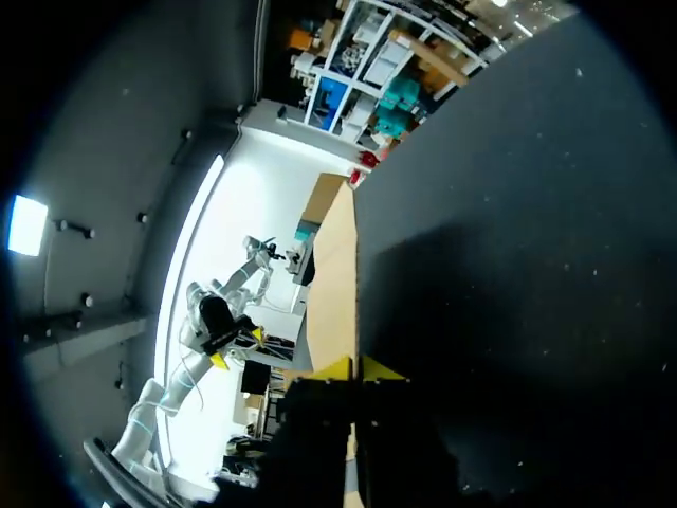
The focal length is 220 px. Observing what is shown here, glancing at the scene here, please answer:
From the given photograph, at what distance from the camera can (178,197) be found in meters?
2.450

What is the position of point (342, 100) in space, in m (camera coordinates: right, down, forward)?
(-0.159, -2.236, 2.250)

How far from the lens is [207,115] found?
2.296 m

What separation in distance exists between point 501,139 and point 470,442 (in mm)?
233

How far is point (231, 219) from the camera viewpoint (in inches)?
114.35

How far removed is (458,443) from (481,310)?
0.294ft

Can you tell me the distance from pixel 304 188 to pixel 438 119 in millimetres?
3286

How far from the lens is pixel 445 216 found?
0.649ft

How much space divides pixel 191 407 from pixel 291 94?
543.4 centimetres

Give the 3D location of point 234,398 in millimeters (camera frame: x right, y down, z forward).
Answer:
(-1879, 1981, 2684)

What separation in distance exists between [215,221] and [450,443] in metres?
3.590

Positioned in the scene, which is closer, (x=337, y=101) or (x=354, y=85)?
(x=354, y=85)

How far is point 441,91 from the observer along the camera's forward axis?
1.677 m

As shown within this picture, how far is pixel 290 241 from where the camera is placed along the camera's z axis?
316.6 cm

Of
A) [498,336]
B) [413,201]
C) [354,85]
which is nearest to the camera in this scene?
[498,336]

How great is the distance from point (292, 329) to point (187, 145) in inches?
132.26

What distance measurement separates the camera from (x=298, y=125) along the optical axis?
2.975 metres

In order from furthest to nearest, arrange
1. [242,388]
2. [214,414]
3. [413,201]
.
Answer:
1. [214,414]
2. [242,388]
3. [413,201]

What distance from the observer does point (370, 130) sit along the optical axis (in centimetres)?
281.7

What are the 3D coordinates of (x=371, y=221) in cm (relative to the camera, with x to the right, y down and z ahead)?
(3.3, -9.6, 41.7)

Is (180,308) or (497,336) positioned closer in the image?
(497,336)

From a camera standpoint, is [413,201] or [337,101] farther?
[337,101]

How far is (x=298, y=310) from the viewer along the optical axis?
281.8cm
